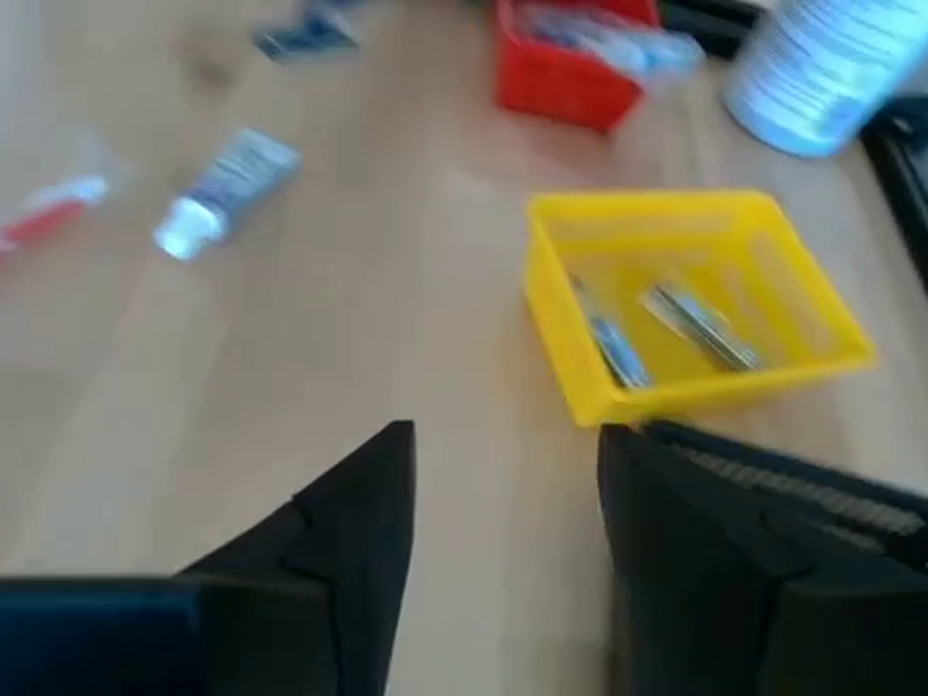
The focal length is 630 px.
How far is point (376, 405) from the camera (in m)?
0.29
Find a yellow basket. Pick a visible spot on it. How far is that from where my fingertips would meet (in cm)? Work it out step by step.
Where the fingertips would meet: at (516, 453), depth ≈ 10.9 cm
Yellow basket: at (700, 240), depth ≈ 35.8 cm
Ahead = object depth - fingertip depth = 35.8 - 10.9 = 24.9 cm
Right of the fingertips ≈ 13.0 cm
Down from the fingertips ≈ -7.9 cm
Distance = √(ahead² + right² + down²) = √(24.9² + 13.0² + (-7.9)²) = 29.2 cm
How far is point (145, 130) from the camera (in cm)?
34.7
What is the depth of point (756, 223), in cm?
35.2
